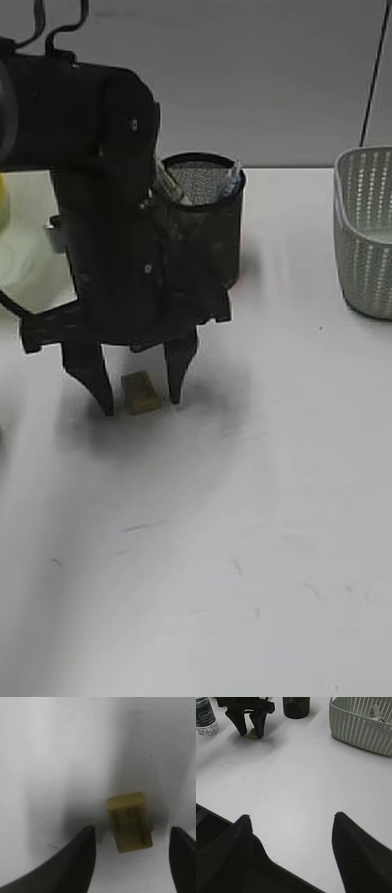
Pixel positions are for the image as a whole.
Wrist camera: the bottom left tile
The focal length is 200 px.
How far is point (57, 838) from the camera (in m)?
0.130
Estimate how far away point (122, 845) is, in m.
0.119
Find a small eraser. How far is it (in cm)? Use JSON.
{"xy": [130, 822], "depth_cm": 11.3}
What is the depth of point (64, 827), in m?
0.126
